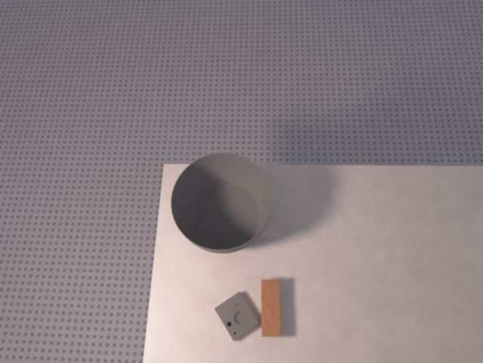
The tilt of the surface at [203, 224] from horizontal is 0°.
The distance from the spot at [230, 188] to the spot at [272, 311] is 35.9 centimeters.
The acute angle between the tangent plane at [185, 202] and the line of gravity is 20°.
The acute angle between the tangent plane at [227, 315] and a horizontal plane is 0°.
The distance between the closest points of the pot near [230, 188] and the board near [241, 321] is 10.4 centimeters.
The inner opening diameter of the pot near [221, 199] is 25.4 centimeters.
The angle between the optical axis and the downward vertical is 21°.
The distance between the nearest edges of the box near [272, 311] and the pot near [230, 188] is 9.0 centimeters.
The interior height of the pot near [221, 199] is 14.0 centimeters.
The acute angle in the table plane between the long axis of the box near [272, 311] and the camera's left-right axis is 90°.
